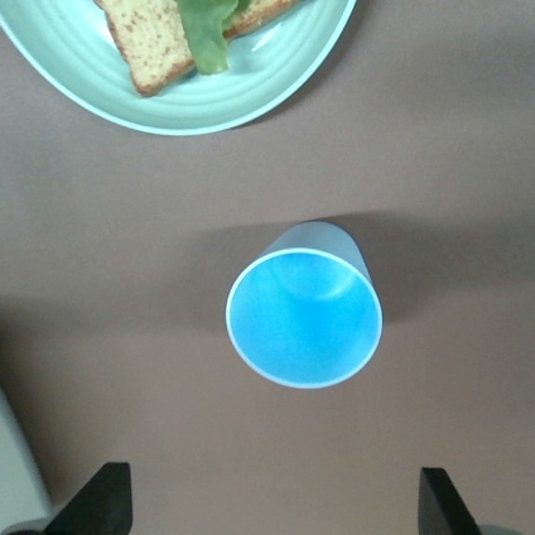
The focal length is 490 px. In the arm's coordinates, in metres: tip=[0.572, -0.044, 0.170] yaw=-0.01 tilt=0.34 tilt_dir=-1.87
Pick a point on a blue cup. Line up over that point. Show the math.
Blue cup: pixel (304, 308)
Where the gripper would land: (317, 295)
Offset right in the image ≈ -0.008 m
Offset up in the image ≈ -0.005 m
Image right, in the arm's axes = (cos(yaw), sin(yaw)) = (cos(-0.01), sin(-0.01)) = (1.000, -0.010)
Image up, in the arm's axes = (-sin(yaw), cos(yaw)) = (0.010, 1.000)
Move = offset right * image right + offset up * image up = -0.008 * (1.000, -0.010) + (-0.005) * (0.010, 1.000) = (-0.008, -0.005) m
Target = tip + move = (0.572, -0.044) + (-0.008, -0.005) = (0.564, -0.049) m
Distance to move = sqrt((-0.008)^2 + (-0.005)^2) = 0.009 m
Lined up before moving (within 0.02 m)? 0.009 < 0.02, so yes
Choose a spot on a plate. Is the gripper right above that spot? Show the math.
Plate: pixel (63, 37)
Where the gripper would land: (317, 295)
Offset right in the image ≈ -0.133 m
Offset up in the image ≈ 0.153 m
Image right, in the arm's axes = (cos(yaw), sin(yaw)) = (cos(-0.01), sin(-0.01)) = (1.000, -0.010)
Image up, in the arm's axes = (-sin(yaw), cos(yaw)) = (0.010, 1.000)
Move = offset right * image right + offset up * image up = -0.133 * (1.000, -0.010) + 0.153 * (0.010, 1.000) = (-0.131, 0.154) m
Target = tip + move = (0.572, -0.044) + (-0.131, 0.154) = (0.441, 0.110) m
Distance to move = sqrt((-0.131)^2 + 0.154^2) = 0.202 m
Lined up (within 0.02 m)? 0.202 >= 0.02, so no
